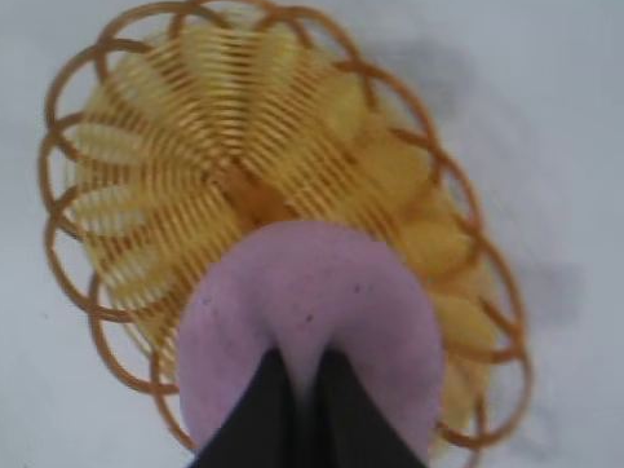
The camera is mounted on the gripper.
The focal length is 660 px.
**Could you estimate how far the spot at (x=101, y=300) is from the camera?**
About 0.238 m

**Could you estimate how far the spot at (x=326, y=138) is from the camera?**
About 0.241 m

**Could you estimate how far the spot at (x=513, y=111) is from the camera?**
About 0.263 m

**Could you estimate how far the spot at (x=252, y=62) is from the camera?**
About 0.235 m

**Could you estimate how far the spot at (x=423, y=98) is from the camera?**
About 0.261 m

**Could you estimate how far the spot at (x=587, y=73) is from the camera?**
About 0.262 m

